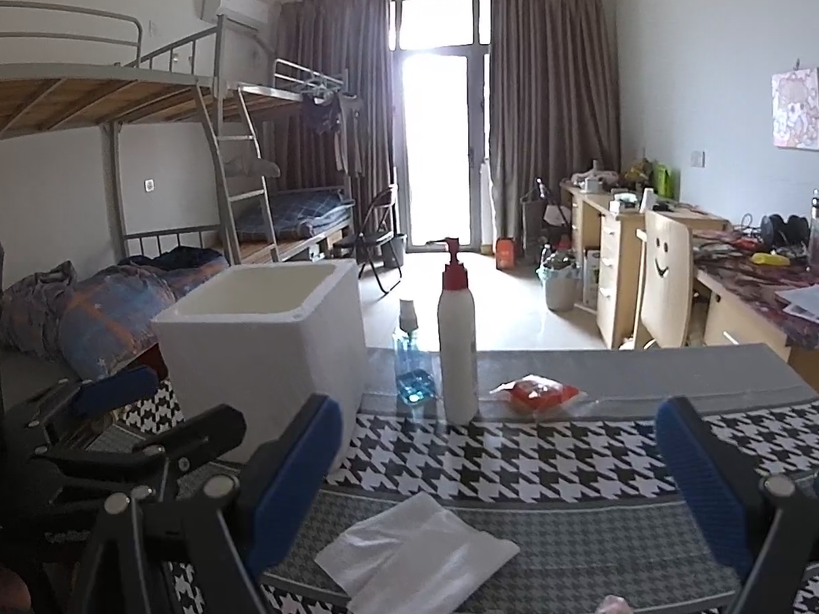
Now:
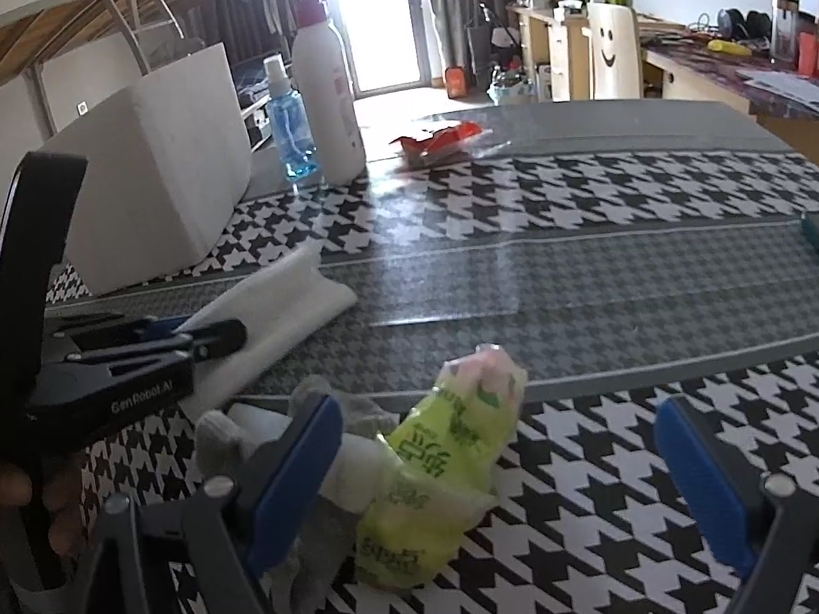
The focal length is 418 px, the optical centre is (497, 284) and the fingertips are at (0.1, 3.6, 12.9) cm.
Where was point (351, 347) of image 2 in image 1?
[502, 582]
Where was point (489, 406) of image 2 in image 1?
out of view
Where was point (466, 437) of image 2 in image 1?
out of view
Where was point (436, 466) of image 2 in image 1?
out of view
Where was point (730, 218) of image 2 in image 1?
[762, 480]
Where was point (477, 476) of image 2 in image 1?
out of view
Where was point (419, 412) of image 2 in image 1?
out of view
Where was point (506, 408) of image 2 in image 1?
out of view
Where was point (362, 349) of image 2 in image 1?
[511, 584]
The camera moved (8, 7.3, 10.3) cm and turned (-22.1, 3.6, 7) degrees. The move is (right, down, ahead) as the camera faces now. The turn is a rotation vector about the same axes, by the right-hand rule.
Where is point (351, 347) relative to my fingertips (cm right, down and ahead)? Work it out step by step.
Match in image 1: (502, 582)
Lens distortion: too large to triangulate
Estimated depth ≈ 20.0 cm
Right of the camera ≈ -7.4 cm
Down from the camera ≈ 3.2 cm
Offset = (right, down, depth) - fingertips = (-7.4, 3.2, 20.0) - (0.1, 3.6, 12.9) = (-7.5, -0.4, 7.1) cm
Between the fingers? no
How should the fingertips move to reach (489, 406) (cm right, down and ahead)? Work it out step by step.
Match in image 1: out of view, so can't triangulate
Estimated depth ≈ 13.2 cm
Right of the camera ≈ -0.3 cm
Down from the camera ≈ 4.0 cm
Offset = (right, down, depth) - fingertips = (-0.3, 4.0, 13.2) - (0.1, 3.6, 12.9) = (-0.4, 0.4, 0.3) cm
Between the fingers? yes
